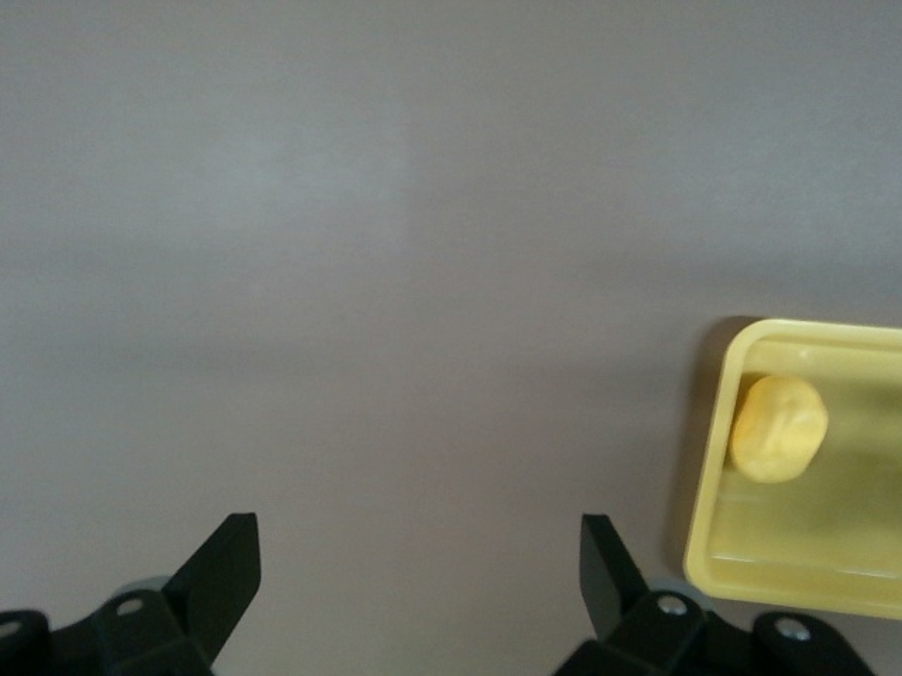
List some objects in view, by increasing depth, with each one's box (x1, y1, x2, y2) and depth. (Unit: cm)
yellow potato: [730, 376, 829, 483], 44.5 cm
yellow plastic tray: [685, 320, 902, 618], 50.5 cm

